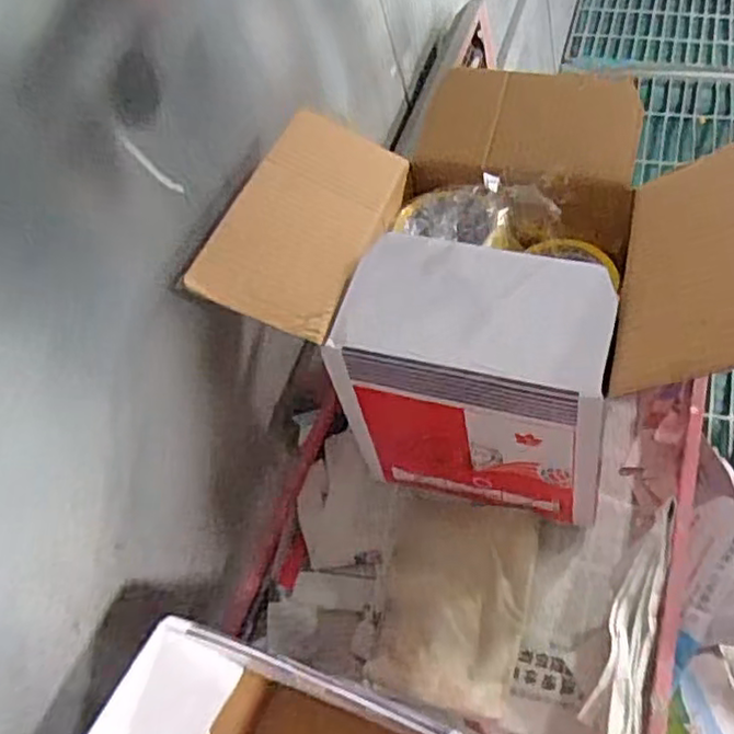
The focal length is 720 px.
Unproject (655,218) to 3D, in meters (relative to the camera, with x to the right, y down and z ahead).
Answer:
(0.218, -0.111, 0.506)

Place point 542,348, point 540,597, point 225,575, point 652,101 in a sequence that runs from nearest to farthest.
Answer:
point 542,348 < point 540,597 < point 225,575 < point 652,101

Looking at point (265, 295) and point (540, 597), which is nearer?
point (265, 295)

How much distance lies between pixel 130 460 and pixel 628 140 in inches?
20.43

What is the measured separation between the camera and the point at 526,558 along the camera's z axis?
1.961ft

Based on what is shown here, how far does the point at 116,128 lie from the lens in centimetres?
49.3

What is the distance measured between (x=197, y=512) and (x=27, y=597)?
0.180 meters

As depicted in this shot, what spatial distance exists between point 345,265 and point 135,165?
16.0cm

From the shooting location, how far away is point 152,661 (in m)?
0.487

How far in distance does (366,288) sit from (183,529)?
26.5cm

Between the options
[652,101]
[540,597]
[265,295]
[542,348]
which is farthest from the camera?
[652,101]

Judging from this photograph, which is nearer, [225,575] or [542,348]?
[542,348]

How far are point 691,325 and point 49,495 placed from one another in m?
0.422

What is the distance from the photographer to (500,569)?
60.1 cm

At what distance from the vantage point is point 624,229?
580 mm

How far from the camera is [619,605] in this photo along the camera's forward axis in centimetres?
54.7

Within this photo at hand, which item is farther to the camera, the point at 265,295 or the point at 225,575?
the point at 225,575

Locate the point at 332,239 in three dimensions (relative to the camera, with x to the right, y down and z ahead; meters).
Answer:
(-0.025, -0.102, 0.574)

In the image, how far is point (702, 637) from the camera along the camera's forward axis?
0.754 meters

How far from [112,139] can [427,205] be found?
9.96 inches

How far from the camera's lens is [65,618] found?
1.741 ft

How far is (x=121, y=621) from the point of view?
1.919ft

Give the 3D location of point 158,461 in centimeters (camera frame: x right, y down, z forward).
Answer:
(-15.7, 7.0, 62.1)
